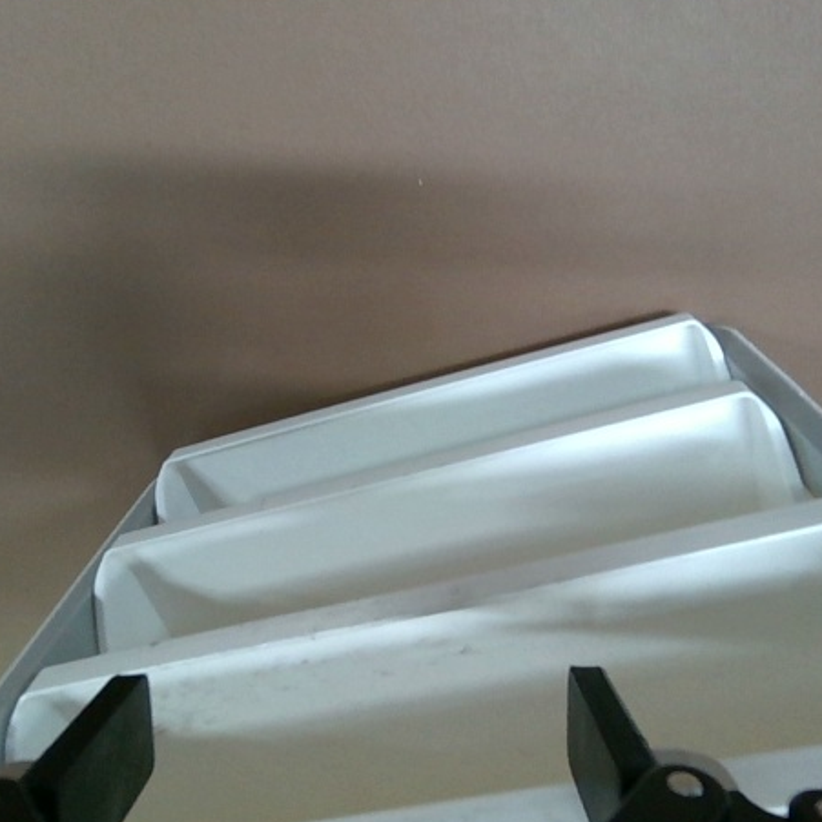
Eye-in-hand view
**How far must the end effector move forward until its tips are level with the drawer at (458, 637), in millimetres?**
37 mm.

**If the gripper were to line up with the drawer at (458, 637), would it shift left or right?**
Right.

